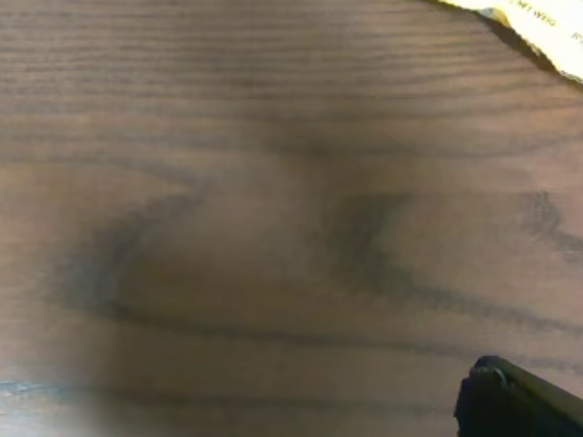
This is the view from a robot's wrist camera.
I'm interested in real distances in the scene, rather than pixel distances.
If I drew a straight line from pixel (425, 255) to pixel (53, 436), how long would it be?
14.1 cm
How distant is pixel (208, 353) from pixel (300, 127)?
9.1 cm
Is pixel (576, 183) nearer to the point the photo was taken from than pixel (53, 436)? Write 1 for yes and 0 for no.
0
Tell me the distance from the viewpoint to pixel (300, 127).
22.7 cm
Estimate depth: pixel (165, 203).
20.6 cm
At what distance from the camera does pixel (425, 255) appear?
22.4 cm
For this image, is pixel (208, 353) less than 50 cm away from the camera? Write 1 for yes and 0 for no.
1
